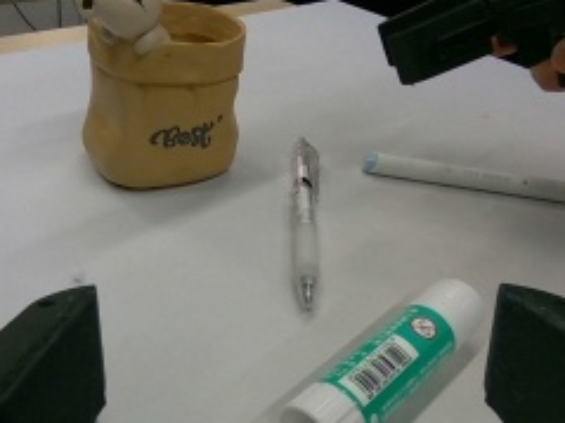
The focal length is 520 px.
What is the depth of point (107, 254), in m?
0.236
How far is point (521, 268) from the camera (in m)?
0.265
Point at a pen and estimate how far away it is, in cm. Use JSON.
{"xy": [412, 168], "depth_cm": 31.2}
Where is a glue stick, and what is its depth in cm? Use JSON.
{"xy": [336, 412], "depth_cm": 15.7}
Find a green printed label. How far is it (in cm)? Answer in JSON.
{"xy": [379, 376], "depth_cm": 16.9}
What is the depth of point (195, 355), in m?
0.198
